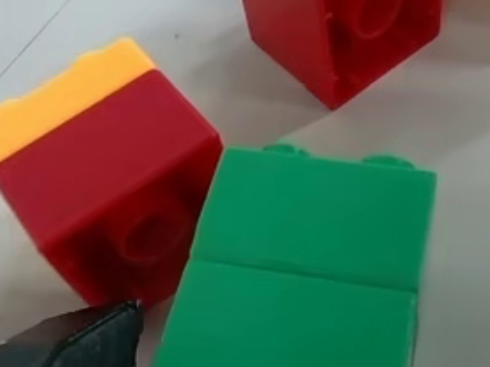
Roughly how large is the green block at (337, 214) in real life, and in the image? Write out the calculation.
Real size ≈ 3.2 cm
Opposite edges: (209, 195), (429, 229)
Size in pixels = √((429 - 209)² + (229 - 195)²) = 223 px
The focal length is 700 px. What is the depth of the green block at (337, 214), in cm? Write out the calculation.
Depth = focal length × real size / size in pixels = 700 × 3.2 / 223 = 10.0 cm
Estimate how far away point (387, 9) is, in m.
0.135
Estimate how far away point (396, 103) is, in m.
0.143
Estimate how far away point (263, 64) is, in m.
0.153
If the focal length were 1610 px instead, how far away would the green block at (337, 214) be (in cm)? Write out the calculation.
Depth = focal length × real size / size in pixels = 1610 × 3.2 / 223 = 23.1 cm
